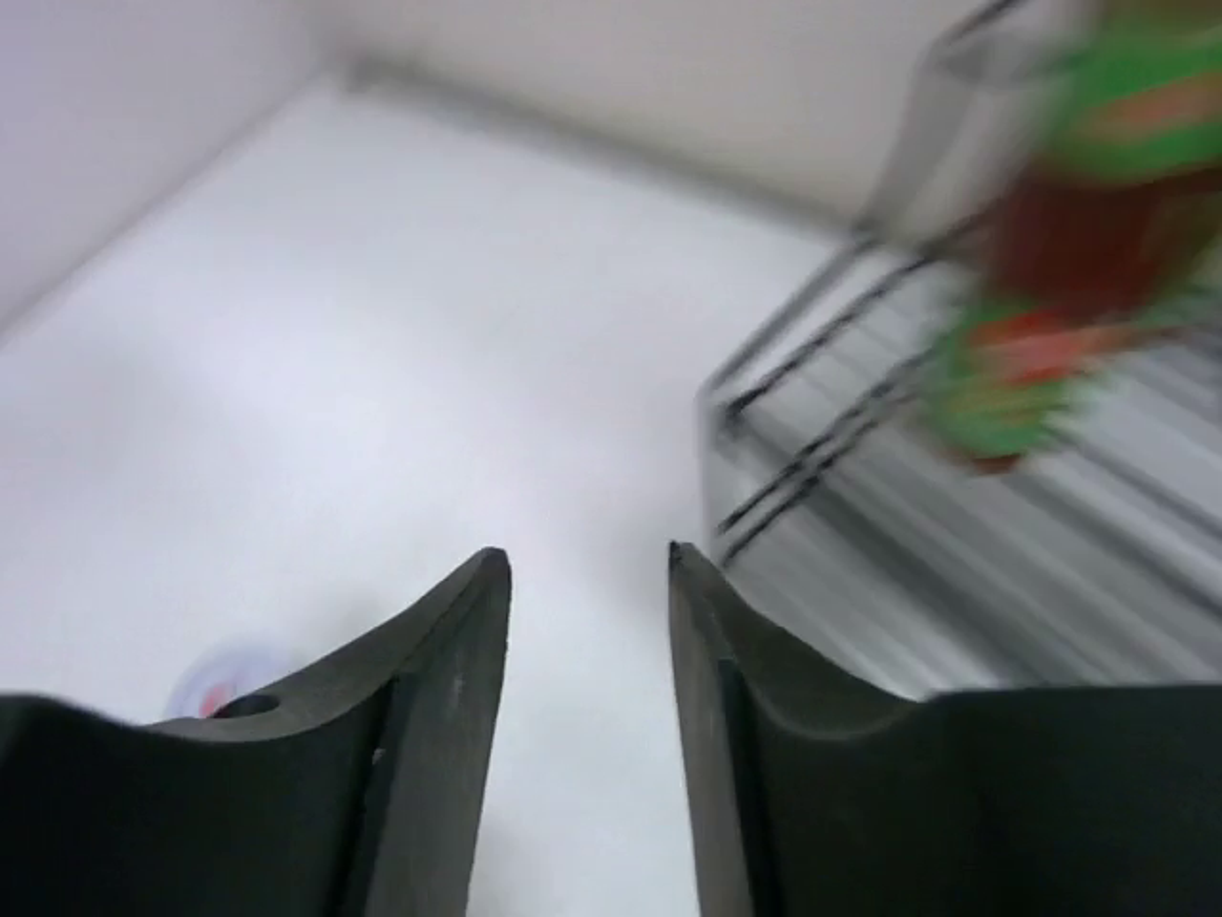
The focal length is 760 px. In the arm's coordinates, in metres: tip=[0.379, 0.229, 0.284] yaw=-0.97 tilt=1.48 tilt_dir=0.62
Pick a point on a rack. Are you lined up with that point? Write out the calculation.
Rack: at (1066, 568)
Spot straight below the gripper: (686, 807)
Gap right in the image ≈ 0.204 m
Gap up in the image ≈ 0.107 m
Image right, in the arm's axes = (cos(yaw), sin(yaw)) = (cos(-0.97), sin(-0.97)) = (0.565, -0.825)
Image up, in the arm's axes = (-sin(yaw), cos(yaw)) = (0.825, 0.565)
Move = gap right × image right + gap up × image up = 0.204 × (0.565, -0.825) + 0.107 × (0.825, 0.565) = (0.204, -0.108) m
New position = tip + move = (0.379, 0.229) + (0.204, -0.108) = (0.583, 0.121) m
Distance to move = √(0.204² + (-0.108)²) = 0.231 m
Lined up (within 0.02 m)? 0.231 ≥ 0.02, so no
